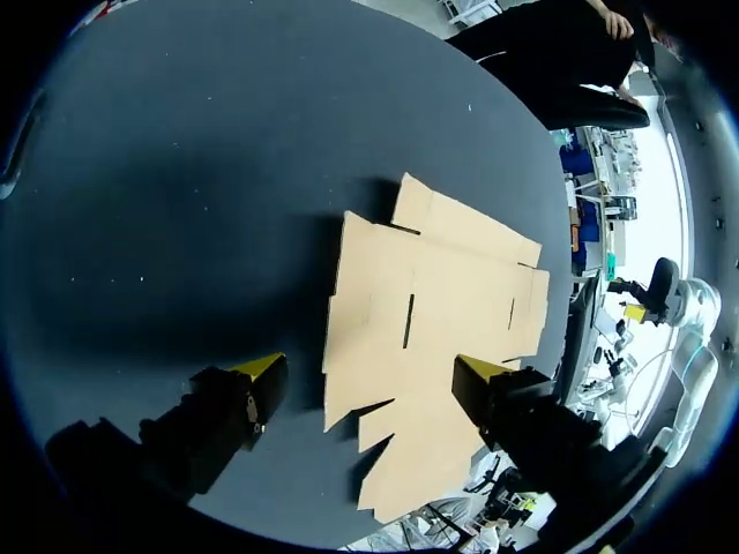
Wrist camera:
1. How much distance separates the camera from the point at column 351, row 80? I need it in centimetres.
15.0 centimetres
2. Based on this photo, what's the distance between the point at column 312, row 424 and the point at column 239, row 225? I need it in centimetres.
14.2 centimetres
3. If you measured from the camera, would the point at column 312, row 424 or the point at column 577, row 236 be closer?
The point at column 312, row 424
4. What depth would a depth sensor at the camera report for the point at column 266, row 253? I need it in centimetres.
13.0 centimetres
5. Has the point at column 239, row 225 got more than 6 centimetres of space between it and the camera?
Yes
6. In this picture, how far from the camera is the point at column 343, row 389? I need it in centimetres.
15.4 centimetres
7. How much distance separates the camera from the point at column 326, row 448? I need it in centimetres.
15.3 centimetres
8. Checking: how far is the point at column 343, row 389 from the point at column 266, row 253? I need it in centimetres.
10.4 centimetres
